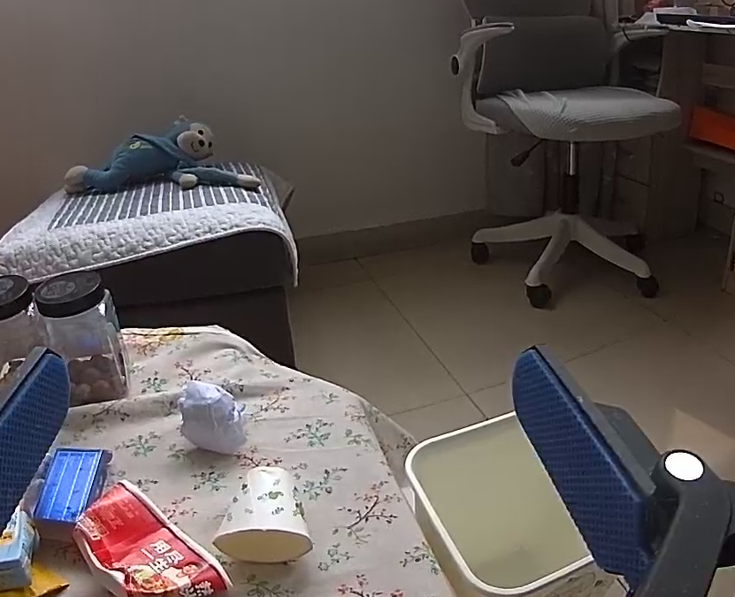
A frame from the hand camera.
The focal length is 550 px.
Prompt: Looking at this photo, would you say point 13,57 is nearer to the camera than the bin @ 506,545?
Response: No

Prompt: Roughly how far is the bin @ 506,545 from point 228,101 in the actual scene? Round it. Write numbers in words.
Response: One hundred twenty-eight centimetres

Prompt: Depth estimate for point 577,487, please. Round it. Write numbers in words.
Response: Nine centimetres

